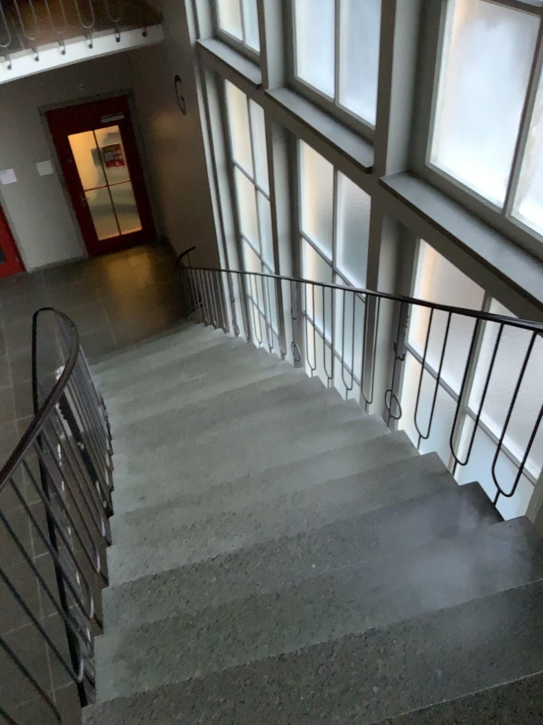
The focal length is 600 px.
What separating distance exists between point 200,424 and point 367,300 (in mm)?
1411

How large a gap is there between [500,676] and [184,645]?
0.97 m

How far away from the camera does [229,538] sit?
259 centimetres

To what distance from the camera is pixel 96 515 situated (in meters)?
2.45

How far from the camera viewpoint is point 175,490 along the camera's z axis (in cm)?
316

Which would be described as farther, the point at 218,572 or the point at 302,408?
the point at 302,408

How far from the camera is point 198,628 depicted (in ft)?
6.68

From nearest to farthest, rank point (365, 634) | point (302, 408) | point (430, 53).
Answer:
point (365, 634) → point (430, 53) → point (302, 408)

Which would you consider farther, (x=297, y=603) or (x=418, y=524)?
(x=418, y=524)

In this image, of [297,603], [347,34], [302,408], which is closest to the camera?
[297,603]

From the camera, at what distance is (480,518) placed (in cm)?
240

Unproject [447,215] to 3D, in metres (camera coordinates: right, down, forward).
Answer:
(0.87, -0.69, 2.98)

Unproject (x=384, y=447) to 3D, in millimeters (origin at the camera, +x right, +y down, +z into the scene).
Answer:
(622, 504, 3283)

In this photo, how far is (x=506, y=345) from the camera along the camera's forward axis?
2590mm

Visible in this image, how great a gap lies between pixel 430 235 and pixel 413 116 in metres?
0.62

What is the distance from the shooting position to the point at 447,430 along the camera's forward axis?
289 centimetres

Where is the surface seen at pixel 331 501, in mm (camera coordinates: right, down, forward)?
(278, 670, 2762)

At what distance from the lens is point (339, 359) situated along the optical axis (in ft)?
14.9

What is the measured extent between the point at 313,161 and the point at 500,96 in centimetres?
247

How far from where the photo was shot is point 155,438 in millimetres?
3986

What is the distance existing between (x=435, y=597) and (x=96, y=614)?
1157mm

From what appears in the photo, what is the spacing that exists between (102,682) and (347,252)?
11.6ft
